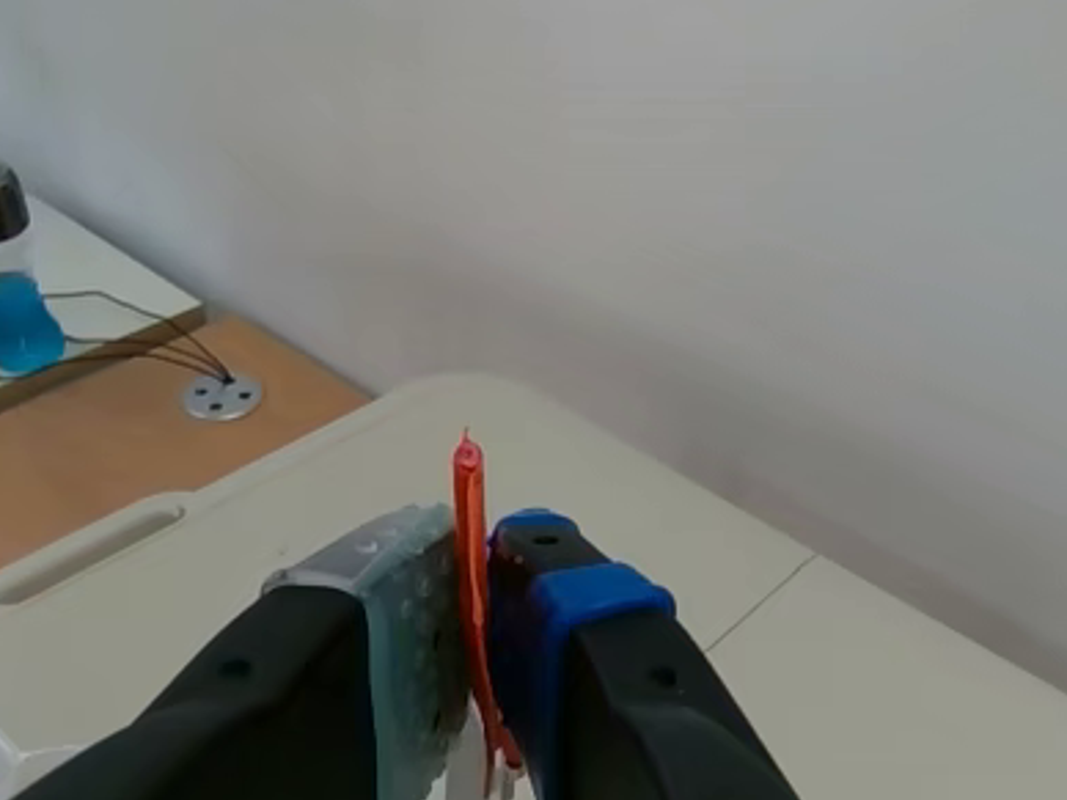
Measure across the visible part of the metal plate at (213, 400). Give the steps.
Physical span ≈ 7.3 cm
Edge pixels: (182, 398), (259, 398)
Span in pixels = 259 - 182 = 77 px
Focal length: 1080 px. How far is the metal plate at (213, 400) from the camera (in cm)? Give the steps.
Distance = focal length · physical span / span in pixels = 1080 · 7.3 / 77 = 102.4 cm
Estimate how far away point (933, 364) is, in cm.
65.1
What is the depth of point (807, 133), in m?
0.63
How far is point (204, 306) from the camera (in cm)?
114.7
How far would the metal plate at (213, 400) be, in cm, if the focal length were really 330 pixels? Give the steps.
Distance = focal length · physical span / span in pixels = 330 · 7.3 / 77 = 31.3 cm
